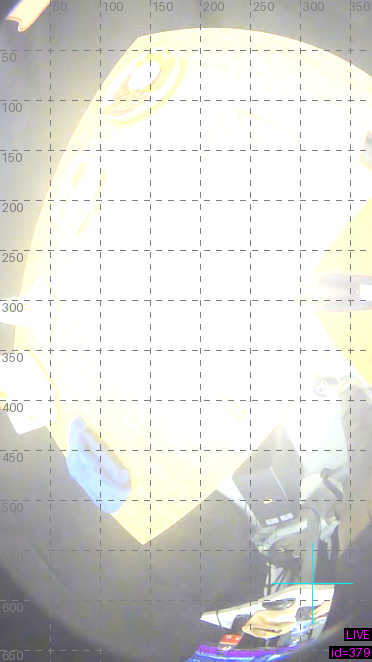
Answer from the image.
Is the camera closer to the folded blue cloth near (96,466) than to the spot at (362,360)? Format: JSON {"estimate": false}
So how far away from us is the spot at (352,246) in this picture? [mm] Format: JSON {"estimate_mm": 82}
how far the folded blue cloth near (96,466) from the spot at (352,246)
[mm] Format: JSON {"estimate_mm": 562}
